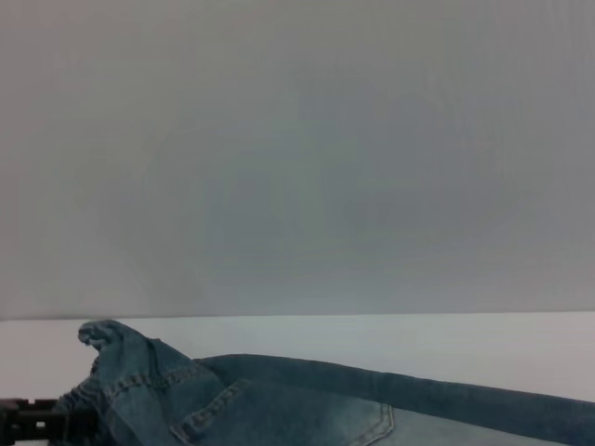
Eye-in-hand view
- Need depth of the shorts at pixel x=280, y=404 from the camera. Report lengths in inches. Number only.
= 15.4
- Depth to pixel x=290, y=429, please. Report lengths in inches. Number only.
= 14.8
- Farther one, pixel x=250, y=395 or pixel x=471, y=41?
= pixel x=250, y=395
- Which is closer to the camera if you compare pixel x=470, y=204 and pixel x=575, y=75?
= pixel x=575, y=75
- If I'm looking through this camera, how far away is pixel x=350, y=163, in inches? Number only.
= 16.0
